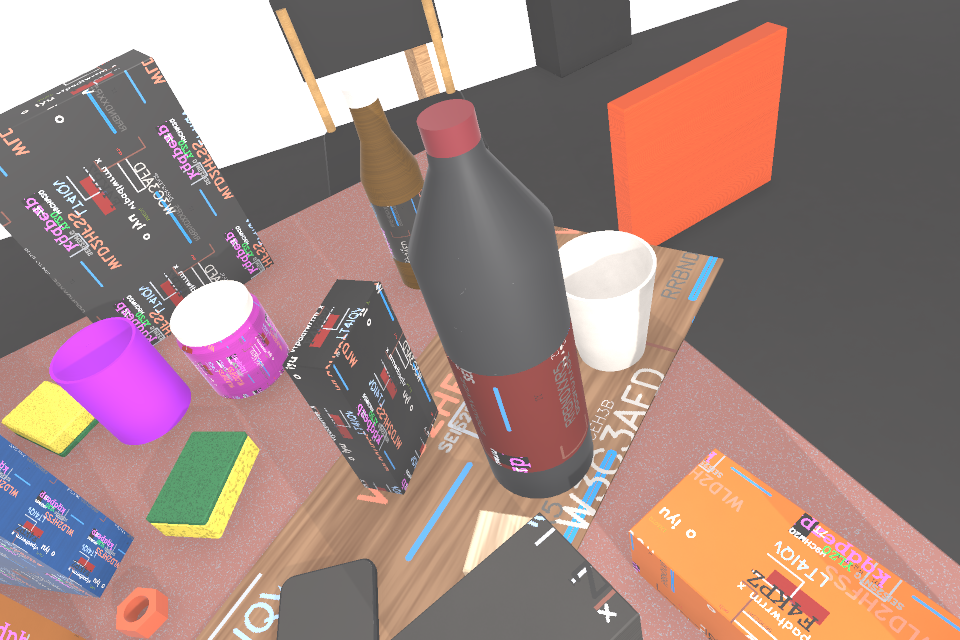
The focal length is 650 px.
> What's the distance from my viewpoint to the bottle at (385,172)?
0.624 m
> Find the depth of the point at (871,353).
1.542 m
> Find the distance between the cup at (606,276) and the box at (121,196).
0.500 m
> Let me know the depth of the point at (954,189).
1.855 m
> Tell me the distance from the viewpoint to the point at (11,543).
0.471 m
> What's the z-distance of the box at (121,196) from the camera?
0.670 m
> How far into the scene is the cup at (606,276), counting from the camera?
0.589 m
